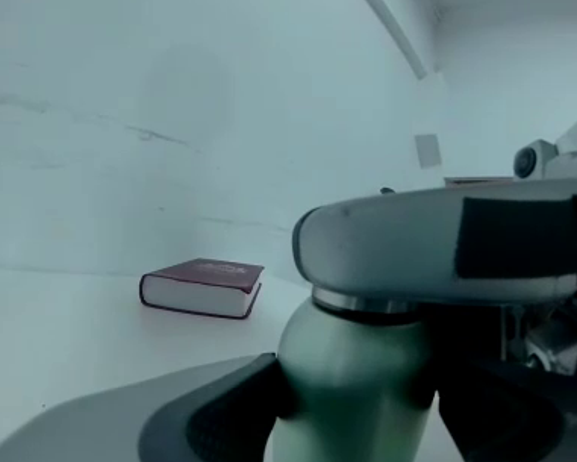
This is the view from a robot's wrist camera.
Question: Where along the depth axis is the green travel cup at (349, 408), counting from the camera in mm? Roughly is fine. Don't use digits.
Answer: Seventy-three millimetres

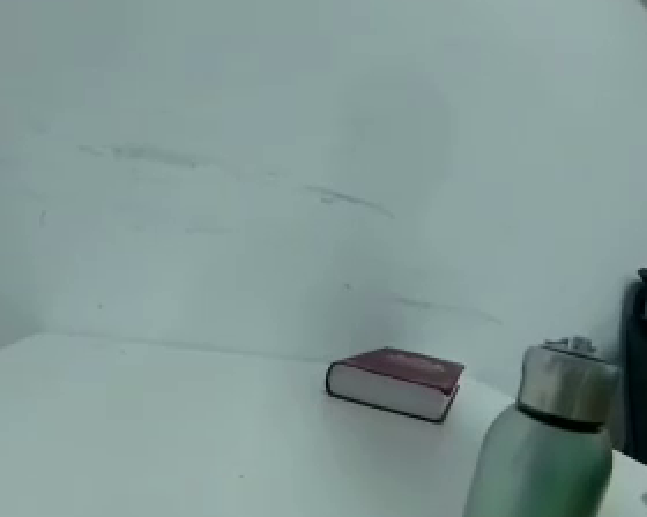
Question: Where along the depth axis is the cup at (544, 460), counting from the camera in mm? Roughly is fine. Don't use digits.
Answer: One hundred thirteen millimetres

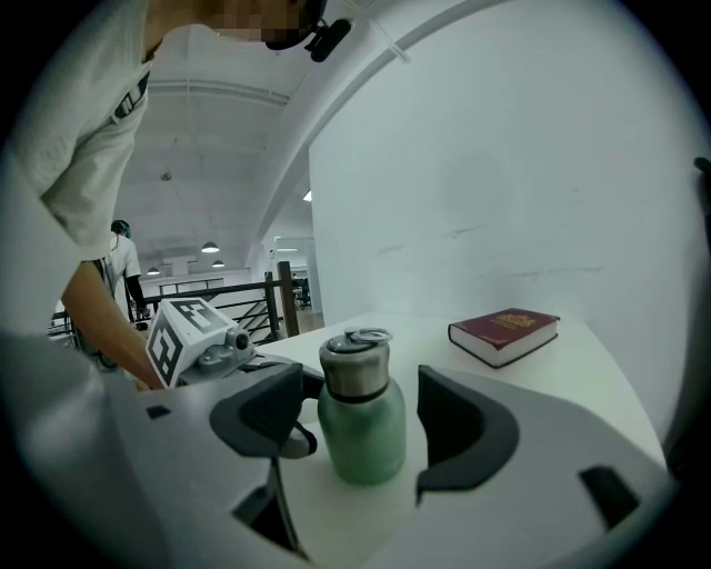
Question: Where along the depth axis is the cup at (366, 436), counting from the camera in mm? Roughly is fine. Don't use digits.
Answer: Ninety-four millimetres

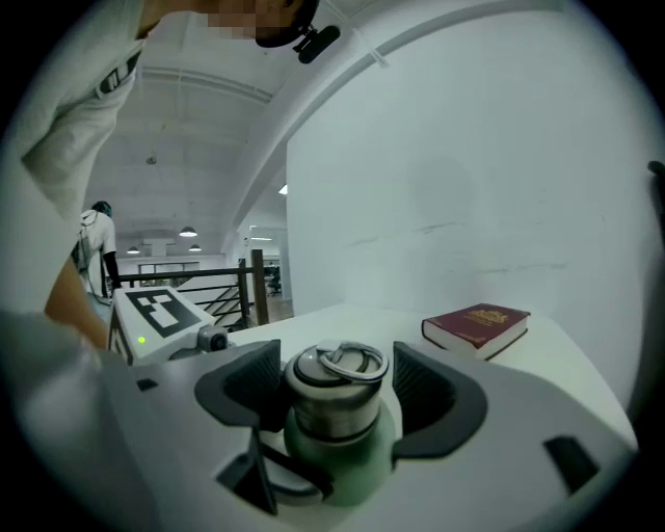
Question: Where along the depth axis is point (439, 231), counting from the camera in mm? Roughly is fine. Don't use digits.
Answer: Four hundred forty-six millimetres

